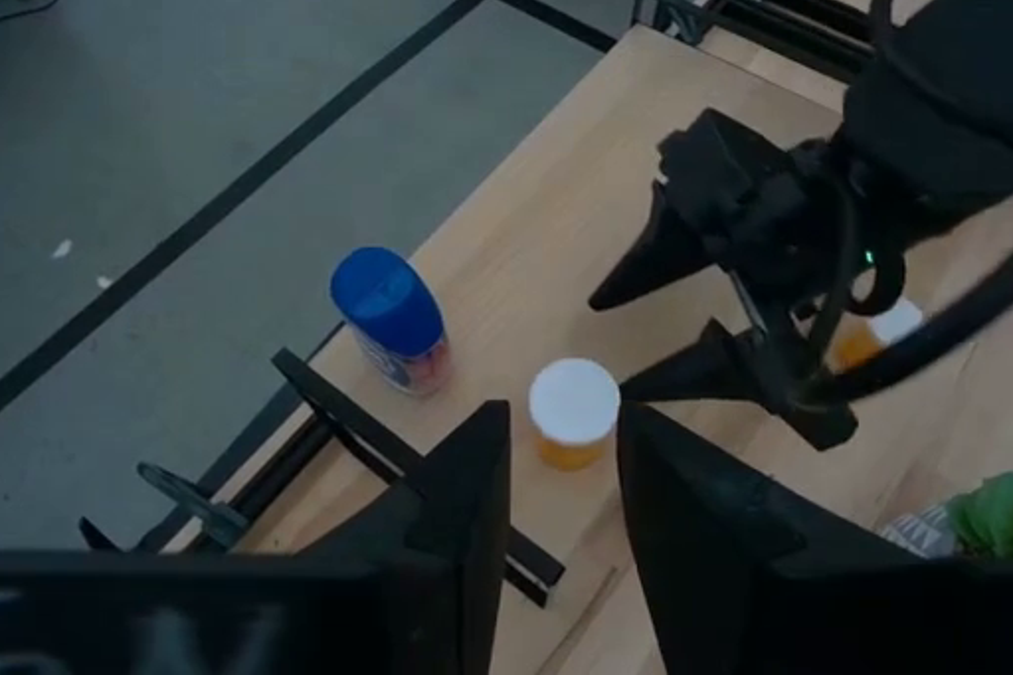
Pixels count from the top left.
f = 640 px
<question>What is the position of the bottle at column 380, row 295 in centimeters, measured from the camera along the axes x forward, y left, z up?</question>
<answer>31.8, 6.6, 1.4</answer>
